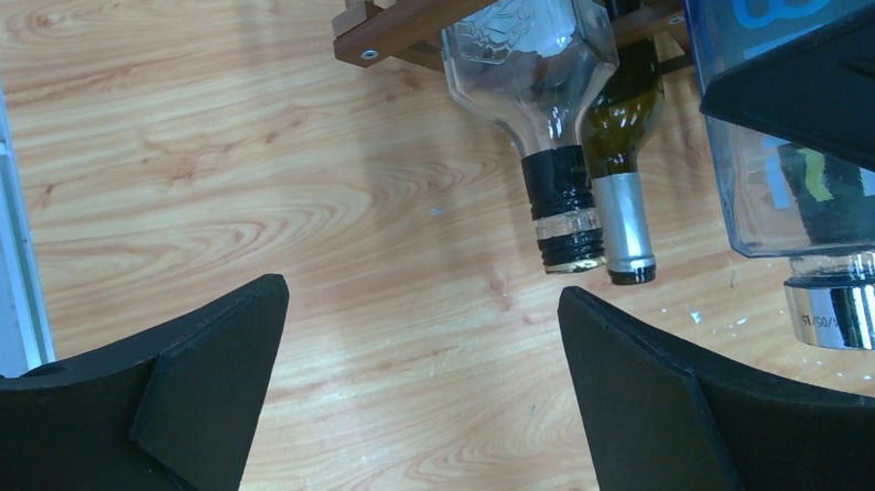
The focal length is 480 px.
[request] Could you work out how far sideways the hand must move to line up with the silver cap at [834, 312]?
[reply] Maybe 138 mm to the right.
